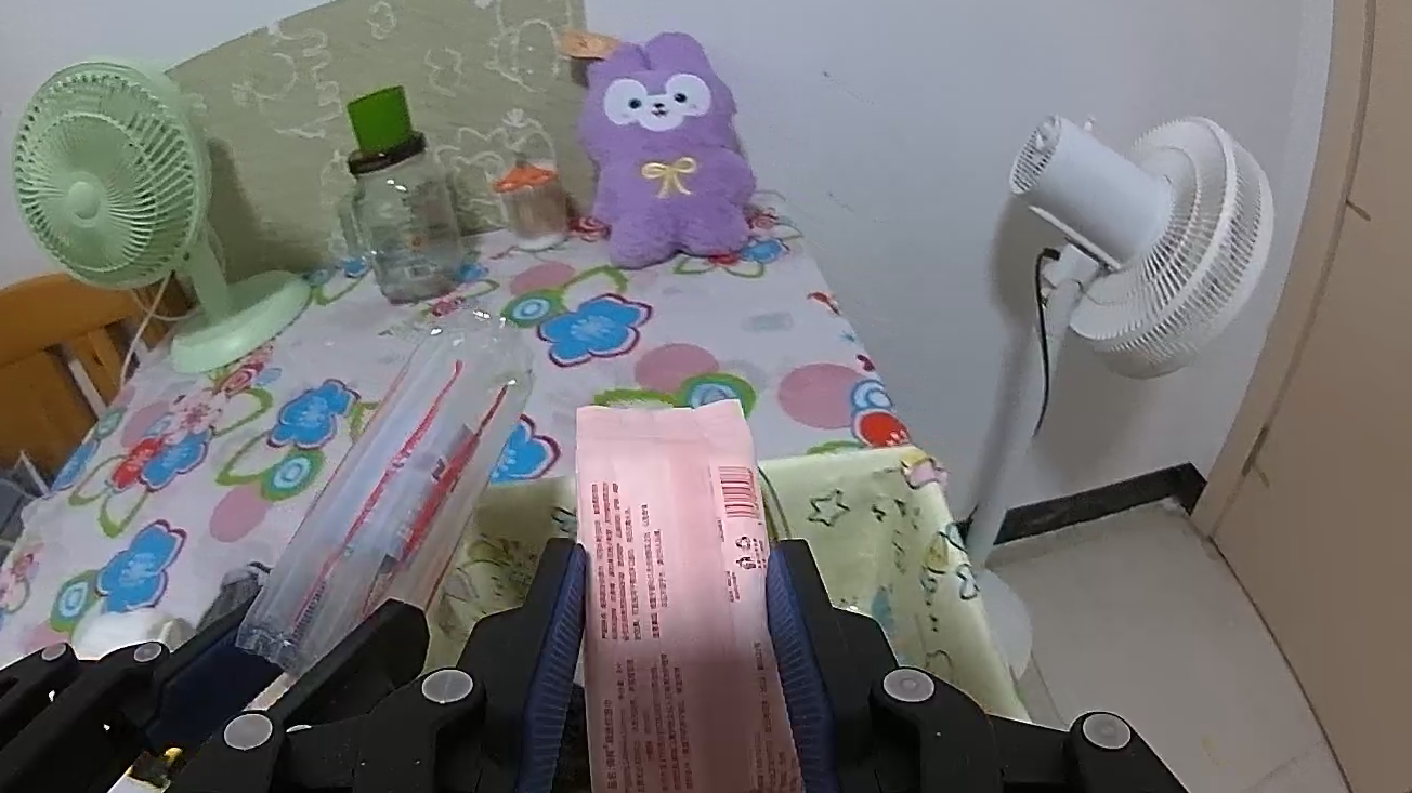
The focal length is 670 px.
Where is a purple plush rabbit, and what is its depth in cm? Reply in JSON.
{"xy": [659, 117], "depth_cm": 52.5}
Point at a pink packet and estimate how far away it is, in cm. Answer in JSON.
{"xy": [683, 692], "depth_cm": 11.0}
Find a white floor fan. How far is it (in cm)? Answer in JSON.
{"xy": [1165, 228], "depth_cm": 49.7}
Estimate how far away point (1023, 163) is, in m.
0.575
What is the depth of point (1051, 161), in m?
0.509
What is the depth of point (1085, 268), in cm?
57.5
